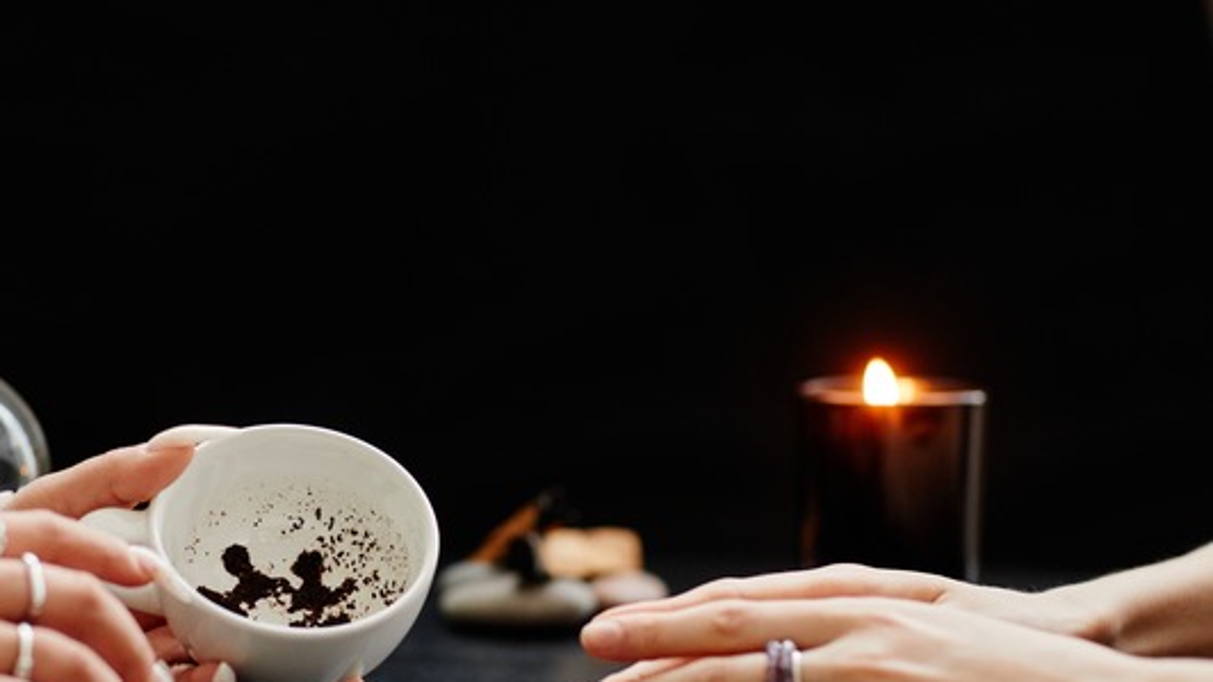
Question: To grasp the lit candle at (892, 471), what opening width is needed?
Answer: ~3.1 inches.

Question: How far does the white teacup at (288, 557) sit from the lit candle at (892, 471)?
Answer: ~13.0 inches.

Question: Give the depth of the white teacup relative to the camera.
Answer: ~41.1 inches.

